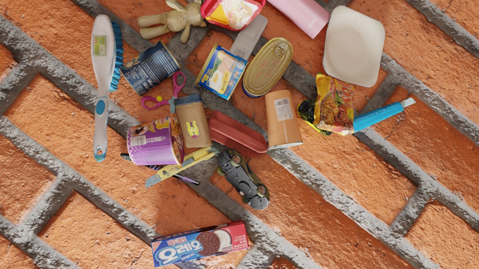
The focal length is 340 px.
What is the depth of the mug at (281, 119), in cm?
76.8
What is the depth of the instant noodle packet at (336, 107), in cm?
77.2
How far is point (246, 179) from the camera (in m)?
0.741
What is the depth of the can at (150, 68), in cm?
74.7
